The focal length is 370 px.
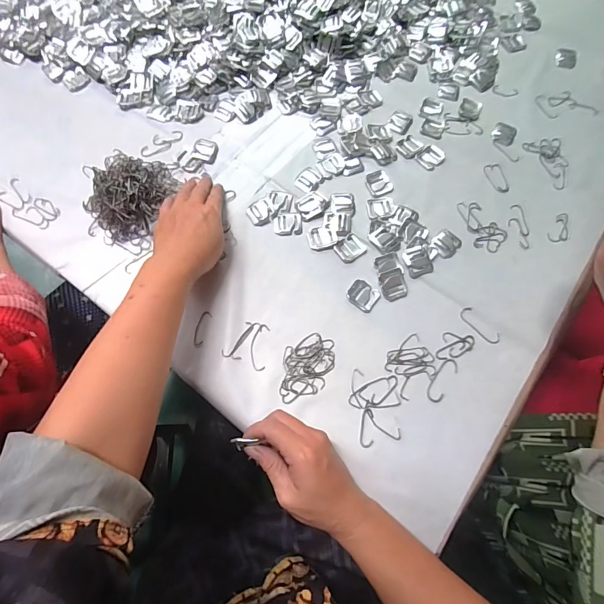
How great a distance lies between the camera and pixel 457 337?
41.7cm

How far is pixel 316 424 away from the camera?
0.38 meters

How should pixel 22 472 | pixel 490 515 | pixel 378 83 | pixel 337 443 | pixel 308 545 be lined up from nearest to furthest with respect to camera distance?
pixel 22 472
pixel 337 443
pixel 308 545
pixel 490 515
pixel 378 83

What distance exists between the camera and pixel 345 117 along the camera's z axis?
529 millimetres

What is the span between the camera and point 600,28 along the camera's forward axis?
61.1cm

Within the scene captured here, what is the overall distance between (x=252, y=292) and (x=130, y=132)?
11.97 inches

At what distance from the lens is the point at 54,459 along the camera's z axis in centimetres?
22.0

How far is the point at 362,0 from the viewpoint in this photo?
0.60m

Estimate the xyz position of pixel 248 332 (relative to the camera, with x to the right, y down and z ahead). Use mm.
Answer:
(-61, 35, 414)

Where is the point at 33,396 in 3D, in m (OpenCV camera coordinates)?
(-0.221, 0.077, 0.301)

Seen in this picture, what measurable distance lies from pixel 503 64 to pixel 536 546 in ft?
2.21

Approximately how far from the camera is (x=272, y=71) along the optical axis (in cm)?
54.4

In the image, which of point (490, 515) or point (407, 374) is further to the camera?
point (490, 515)

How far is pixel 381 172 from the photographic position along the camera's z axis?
1.618 feet

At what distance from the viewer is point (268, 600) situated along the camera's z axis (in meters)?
0.33

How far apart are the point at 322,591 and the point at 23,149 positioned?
641mm

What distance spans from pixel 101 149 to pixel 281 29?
31.9 centimetres

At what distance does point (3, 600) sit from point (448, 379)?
380 millimetres

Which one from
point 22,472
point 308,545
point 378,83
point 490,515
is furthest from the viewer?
point 378,83

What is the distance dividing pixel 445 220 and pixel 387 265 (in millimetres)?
108

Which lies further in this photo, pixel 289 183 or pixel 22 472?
pixel 289 183

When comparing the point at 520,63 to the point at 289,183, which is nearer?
the point at 289,183

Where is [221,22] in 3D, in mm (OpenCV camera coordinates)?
(-122, -422, 553)
